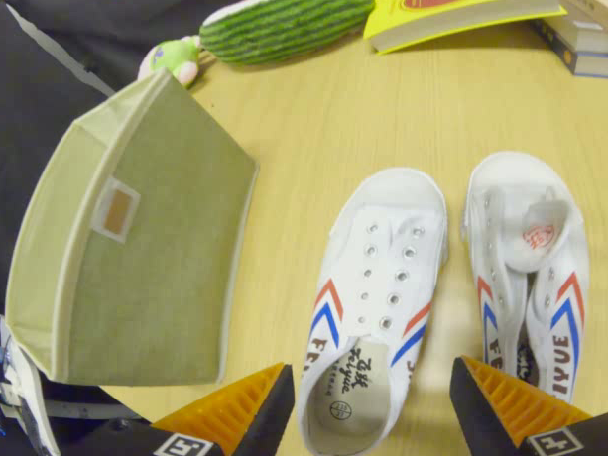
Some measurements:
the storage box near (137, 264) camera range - 21.4 centimeters
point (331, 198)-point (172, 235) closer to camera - Point (172, 235)
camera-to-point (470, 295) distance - 22.2 centimeters
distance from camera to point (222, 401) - 10.7 centimeters
